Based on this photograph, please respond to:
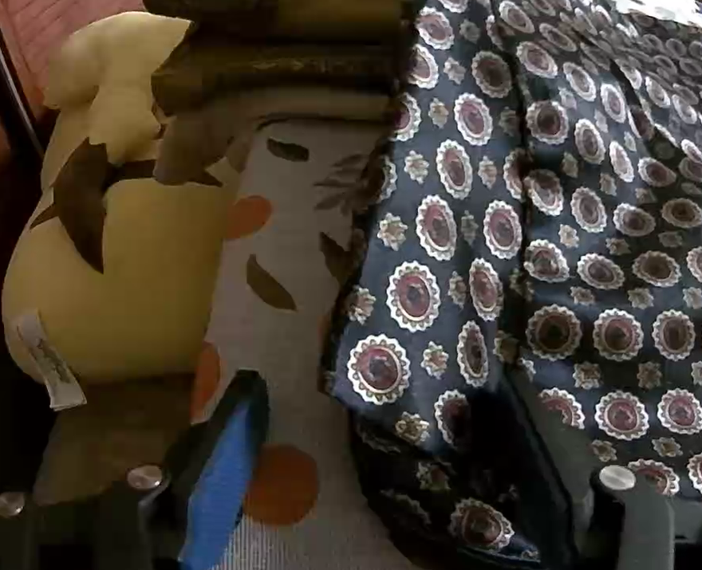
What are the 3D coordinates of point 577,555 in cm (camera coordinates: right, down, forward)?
(3.3, 4.1, 6.1)

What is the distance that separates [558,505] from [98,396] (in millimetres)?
310

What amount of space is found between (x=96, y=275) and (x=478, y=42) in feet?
0.804

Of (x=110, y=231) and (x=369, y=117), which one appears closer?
(x=369, y=117)

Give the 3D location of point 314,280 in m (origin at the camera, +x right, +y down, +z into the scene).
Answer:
(-0.011, -0.001, 0.147)

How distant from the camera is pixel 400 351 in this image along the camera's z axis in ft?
0.329

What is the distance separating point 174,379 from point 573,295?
0.828 feet

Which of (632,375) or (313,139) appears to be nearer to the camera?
(632,375)

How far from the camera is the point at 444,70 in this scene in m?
0.129

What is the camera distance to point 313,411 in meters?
0.124

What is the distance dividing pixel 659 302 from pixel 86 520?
15.4 centimetres

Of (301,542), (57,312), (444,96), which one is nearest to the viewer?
(301,542)

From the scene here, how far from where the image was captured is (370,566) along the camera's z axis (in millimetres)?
103

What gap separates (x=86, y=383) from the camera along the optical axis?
290 mm

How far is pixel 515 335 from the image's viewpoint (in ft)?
0.408

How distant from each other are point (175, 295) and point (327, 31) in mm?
171

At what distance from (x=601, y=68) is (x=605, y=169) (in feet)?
0.168

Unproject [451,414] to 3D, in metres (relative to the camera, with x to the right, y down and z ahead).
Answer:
(0.022, 0.028, 0.103)

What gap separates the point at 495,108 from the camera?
0.139 metres

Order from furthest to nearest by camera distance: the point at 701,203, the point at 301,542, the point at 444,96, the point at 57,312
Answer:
the point at 57,312 → the point at 701,203 → the point at 444,96 → the point at 301,542

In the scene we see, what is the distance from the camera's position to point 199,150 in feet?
0.758

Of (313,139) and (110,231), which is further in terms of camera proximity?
(110,231)

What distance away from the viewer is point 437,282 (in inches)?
4.32
